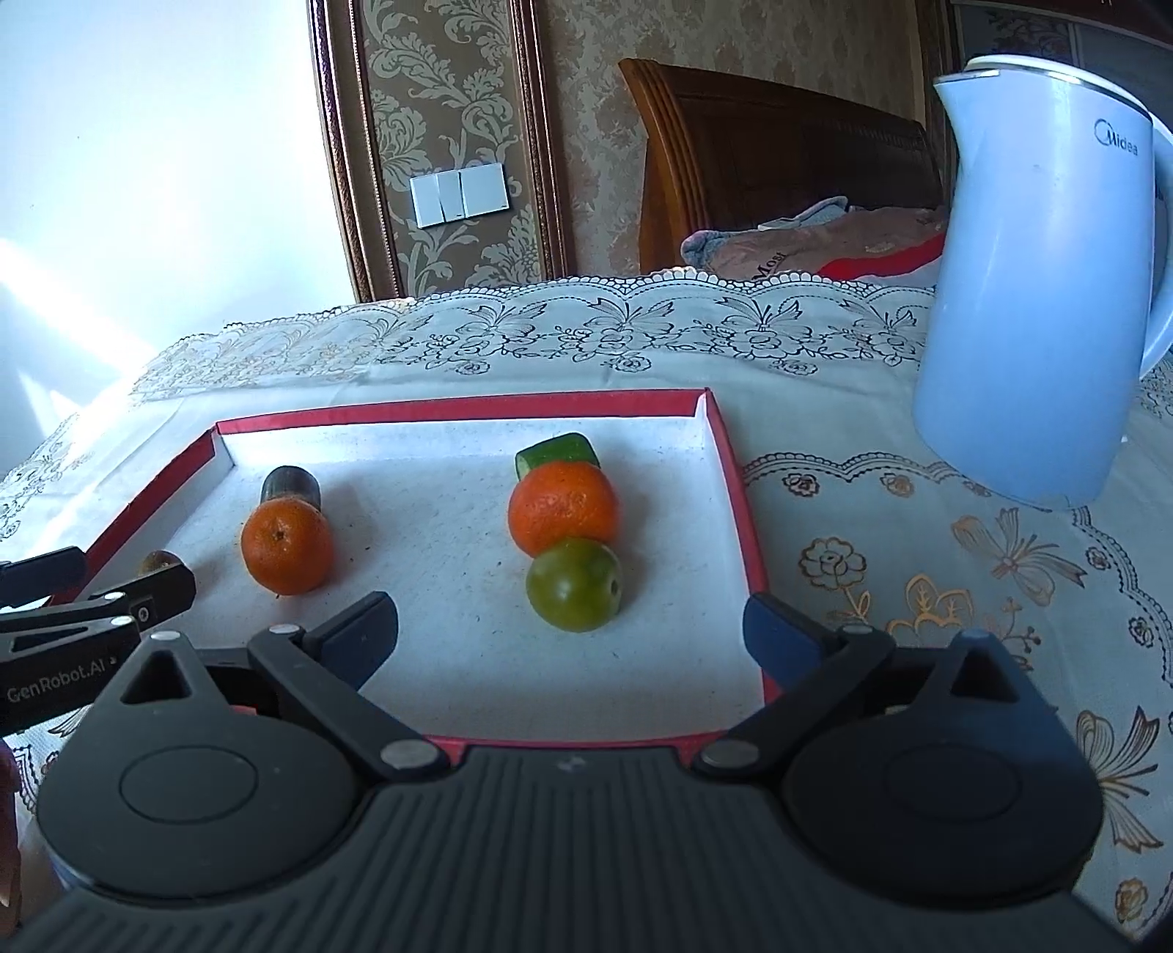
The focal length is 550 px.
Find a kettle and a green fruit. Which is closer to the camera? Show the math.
Kettle: pixel (1008, 378), depth ~ 20.9 cm
Green fruit: pixel (576, 580), depth ~ 18.1 cm
Compare the depths: 18.1 < 20.9
Answer: green fruit
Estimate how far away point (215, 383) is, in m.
0.48
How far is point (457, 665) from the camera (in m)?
0.19
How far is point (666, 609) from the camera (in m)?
0.20
